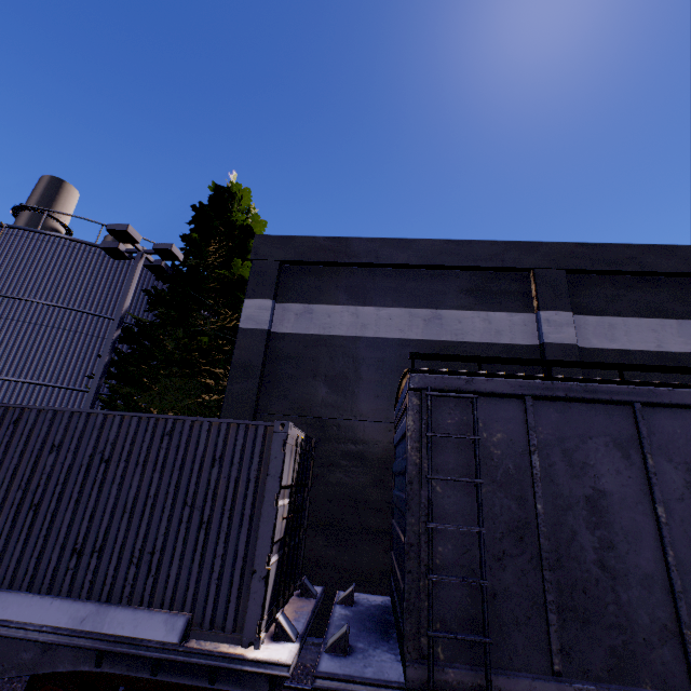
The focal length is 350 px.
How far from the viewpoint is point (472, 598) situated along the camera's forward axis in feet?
12.6

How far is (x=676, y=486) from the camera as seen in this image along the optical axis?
13.4 ft

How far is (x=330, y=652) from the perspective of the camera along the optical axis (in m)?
4.13

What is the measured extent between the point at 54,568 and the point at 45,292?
13.2 meters

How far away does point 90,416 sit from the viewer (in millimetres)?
5320

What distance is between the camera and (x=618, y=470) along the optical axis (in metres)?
4.19

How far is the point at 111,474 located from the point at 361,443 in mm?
5903

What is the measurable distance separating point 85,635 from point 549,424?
6.18 meters

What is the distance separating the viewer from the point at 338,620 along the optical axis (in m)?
5.08

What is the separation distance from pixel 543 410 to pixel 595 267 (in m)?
8.56

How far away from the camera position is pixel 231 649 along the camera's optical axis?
4.02 metres

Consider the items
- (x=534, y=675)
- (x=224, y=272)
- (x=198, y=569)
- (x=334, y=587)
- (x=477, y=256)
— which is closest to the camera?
(x=534, y=675)

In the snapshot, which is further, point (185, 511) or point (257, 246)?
point (257, 246)

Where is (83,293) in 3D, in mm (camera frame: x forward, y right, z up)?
(14234, -10787, 2157)

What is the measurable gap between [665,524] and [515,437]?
1764 mm

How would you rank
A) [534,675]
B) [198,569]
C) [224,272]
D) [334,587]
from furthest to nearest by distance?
[224,272] → [334,587] → [198,569] → [534,675]

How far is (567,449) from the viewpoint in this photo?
4.31 m

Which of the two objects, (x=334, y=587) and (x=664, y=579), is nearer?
(x=664, y=579)

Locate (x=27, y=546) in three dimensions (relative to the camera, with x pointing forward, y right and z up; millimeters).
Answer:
(4723, -4346, -2752)

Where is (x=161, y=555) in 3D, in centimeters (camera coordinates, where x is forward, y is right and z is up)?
(454, -242, -276)

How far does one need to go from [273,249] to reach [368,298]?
363 centimetres

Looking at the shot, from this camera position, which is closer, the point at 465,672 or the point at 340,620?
the point at 465,672

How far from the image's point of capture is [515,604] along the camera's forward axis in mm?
3789
